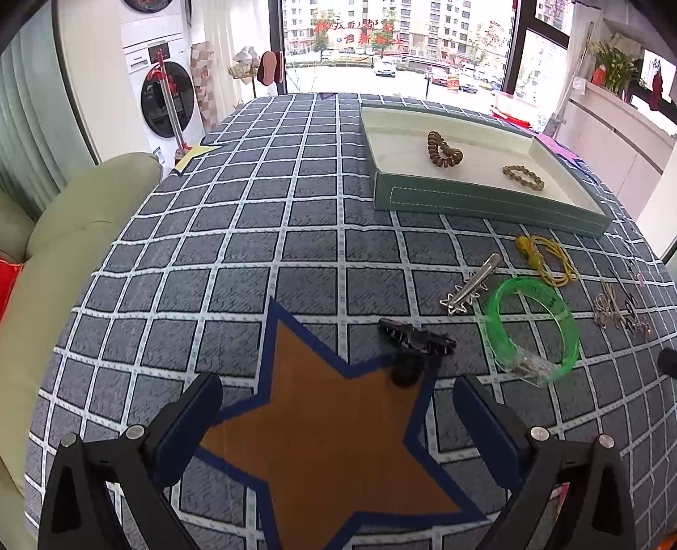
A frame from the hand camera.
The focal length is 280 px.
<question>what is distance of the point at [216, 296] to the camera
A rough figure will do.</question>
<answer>16 cm</answer>
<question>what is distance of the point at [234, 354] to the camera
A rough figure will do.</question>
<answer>14 cm</answer>
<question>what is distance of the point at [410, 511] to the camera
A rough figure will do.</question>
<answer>9 cm</answer>
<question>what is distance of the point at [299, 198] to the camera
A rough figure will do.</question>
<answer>23 cm</answer>
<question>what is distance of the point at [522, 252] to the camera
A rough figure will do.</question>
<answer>19 cm</answer>
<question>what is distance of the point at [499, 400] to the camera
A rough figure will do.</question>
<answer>12 cm</answer>
